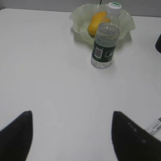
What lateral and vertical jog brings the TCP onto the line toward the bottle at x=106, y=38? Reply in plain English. It needs 8.7cm to the right and 1.3cm up.
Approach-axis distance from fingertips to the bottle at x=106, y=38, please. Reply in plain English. About 32.2cm, forward only.
